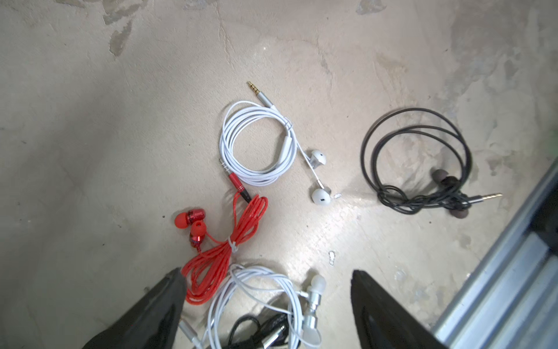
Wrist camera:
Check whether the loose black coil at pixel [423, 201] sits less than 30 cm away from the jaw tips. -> yep
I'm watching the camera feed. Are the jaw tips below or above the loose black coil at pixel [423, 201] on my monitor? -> below
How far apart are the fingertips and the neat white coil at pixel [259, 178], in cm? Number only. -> 8.1
